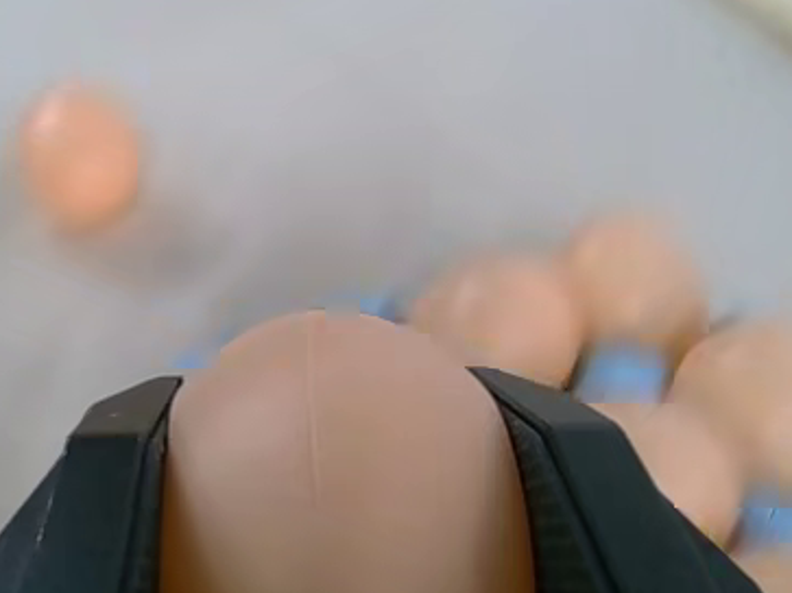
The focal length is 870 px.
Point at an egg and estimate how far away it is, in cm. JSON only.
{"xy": [500, 310], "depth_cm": 20.5}
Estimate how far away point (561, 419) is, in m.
0.08
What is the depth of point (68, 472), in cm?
7.2
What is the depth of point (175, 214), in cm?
30.7
